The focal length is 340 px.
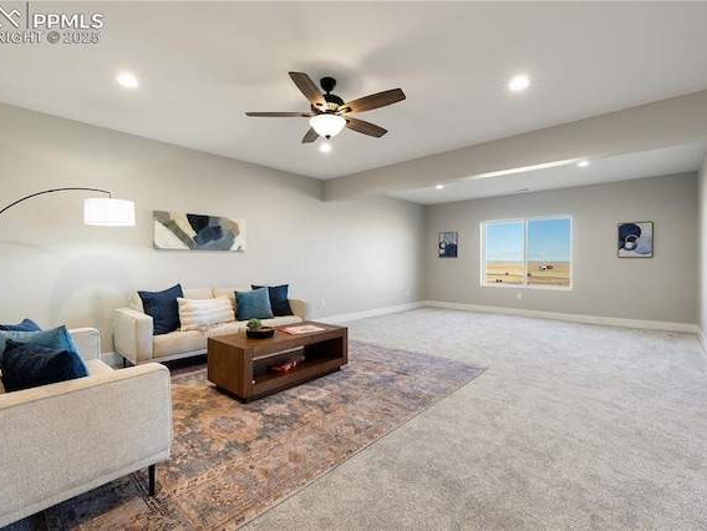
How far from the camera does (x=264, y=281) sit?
5354mm

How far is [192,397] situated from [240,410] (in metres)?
0.57

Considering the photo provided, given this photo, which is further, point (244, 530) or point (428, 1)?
point (428, 1)

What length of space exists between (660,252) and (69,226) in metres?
8.68

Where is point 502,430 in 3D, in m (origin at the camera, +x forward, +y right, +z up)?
(2.41, 1.04, -1.16)

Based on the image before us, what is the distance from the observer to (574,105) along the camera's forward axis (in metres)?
3.31

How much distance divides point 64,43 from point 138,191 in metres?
1.92

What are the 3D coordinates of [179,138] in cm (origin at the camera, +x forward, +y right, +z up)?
(412, -214, 156)

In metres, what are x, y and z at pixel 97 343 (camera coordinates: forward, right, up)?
(2.71, -2.09, -0.63)

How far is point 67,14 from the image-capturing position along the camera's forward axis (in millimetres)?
2035

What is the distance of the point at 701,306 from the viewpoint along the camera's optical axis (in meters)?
5.16

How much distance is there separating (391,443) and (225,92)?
3.15m

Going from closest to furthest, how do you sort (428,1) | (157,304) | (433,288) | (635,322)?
(428,1) → (157,304) → (635,322) → (433,288)

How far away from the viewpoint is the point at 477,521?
5.16 feet

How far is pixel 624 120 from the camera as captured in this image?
341cm

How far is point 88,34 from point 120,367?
3246mm

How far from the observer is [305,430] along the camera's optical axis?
7.76 ft

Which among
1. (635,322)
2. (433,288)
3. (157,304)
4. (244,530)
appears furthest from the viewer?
(433,288)

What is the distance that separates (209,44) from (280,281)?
12.2ft

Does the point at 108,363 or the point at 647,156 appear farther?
the point at 647,156

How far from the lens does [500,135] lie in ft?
13.4

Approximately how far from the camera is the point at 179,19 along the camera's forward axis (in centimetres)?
210

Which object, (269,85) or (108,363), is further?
(108,363)
